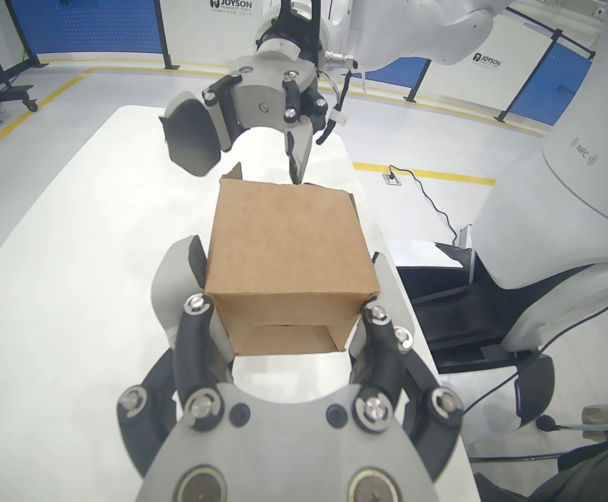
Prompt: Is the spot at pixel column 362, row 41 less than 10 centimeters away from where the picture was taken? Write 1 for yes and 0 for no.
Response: 0

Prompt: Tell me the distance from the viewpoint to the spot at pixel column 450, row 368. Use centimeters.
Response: Roughly 62.2 centimeters from the viewpoint.

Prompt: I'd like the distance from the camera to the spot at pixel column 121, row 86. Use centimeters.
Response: Estimated at 202.4 centimeters.

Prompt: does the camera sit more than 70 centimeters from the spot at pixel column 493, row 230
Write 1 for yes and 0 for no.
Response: 0

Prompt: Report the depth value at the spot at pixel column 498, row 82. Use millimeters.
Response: It's 2706 millimeters away.

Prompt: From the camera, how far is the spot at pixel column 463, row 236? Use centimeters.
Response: About 135.9 centimeters from the camera.

